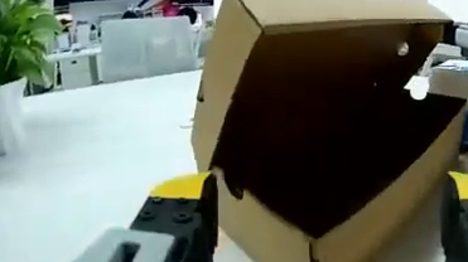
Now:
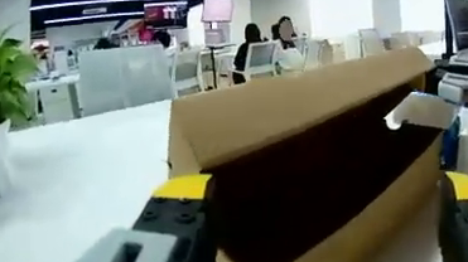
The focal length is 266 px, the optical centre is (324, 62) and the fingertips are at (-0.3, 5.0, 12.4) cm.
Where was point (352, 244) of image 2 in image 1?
[383, 219]
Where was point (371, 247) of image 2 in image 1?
[398, 225]
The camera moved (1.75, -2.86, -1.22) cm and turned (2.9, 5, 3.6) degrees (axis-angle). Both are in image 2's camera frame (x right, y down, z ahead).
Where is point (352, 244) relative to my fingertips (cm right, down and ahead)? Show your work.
In image 1: (383, 219)
Lens distortion: too large to triangulate
Depth by eye ≈ 19.0 cm
Right of the camera ≈ 2.4 cm
Down from the camera ≈ 15.8 cm
Offset = (right, down, depth) - fingertips = (2.4, 15.8, 19.0) - (-0.3, 5.0, 12.4) = (2.7, 10.8, 6.6) cm
Is that point where the fingertips would close? no
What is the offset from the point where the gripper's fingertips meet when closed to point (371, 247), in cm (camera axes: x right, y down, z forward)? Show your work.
In image 1: (398, 225)
Lens distortion: too large to triangulate
Depth by eye ≈ 21.4 cm
Right of the camera ≈ 4.7 cm
Down from the camera ≈ 18.3 cm
Offset = (right, down, depth) - fingertips = (4.7, 18.3, 21.4) - (-0.3, 5.0, 12.4) = (5.0, 13.3, 9.0) cm
Is that point where the fingertips would close? no
